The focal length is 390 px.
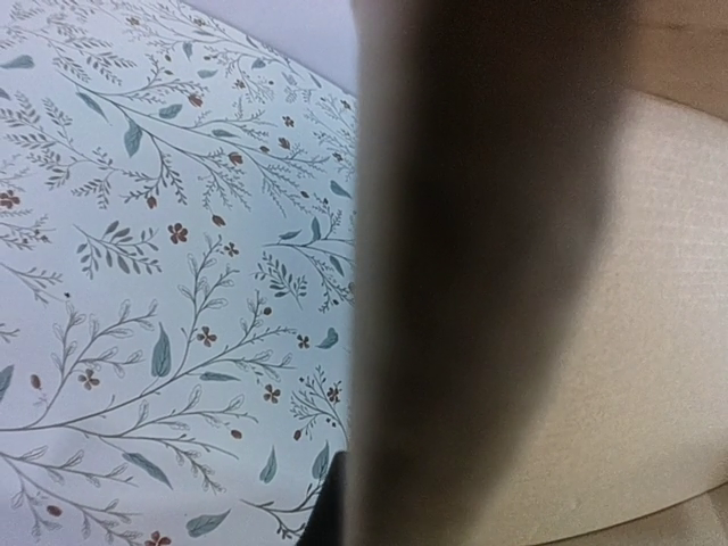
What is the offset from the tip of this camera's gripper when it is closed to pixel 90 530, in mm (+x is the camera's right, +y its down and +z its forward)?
(-146, 89, 48)

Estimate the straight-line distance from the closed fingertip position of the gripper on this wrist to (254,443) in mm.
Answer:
176

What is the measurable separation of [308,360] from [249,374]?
2.20 inches

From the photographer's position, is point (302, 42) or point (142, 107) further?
point (302, 42)

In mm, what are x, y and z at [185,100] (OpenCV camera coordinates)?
(-164, -157, 317)

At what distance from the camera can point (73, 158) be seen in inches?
8.61

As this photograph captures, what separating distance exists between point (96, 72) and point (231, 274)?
22.1 centimetres

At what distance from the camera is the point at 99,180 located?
23.0cm

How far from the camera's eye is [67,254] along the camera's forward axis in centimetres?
19.7

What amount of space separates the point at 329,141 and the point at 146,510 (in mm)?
418

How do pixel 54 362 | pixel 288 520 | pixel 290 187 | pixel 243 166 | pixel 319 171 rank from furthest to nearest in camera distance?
pixel 319 171 > pixel 290 187 > pixel 243 166 > pixel 54 362 > pixel 288 520

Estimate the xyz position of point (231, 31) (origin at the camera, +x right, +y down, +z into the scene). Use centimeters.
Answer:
(-16.4, -30.0, 41.2)

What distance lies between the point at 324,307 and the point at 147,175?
18.6 cm

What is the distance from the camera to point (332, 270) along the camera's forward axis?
1.202 feet

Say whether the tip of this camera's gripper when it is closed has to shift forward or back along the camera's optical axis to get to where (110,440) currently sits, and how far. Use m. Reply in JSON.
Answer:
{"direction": "forward", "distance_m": 0.081}

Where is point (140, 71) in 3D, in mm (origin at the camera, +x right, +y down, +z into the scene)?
(-205, -183, 290)

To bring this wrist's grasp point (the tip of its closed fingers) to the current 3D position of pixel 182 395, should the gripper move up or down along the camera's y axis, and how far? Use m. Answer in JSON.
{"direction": "down", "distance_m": 0.028}

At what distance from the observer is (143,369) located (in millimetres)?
208

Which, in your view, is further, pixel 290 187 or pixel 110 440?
pixel 290 187

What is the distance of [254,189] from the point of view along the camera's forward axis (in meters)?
0.337

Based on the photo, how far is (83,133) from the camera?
23.0 cm

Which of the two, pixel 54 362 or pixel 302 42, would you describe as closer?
pixel 54 362

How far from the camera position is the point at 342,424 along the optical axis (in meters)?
0.297

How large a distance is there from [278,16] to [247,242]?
0.324 metres

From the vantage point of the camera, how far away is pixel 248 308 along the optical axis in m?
0.283

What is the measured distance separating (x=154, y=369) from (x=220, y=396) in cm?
4.8

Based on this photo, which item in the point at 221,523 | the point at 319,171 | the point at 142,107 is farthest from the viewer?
the point at 319,171
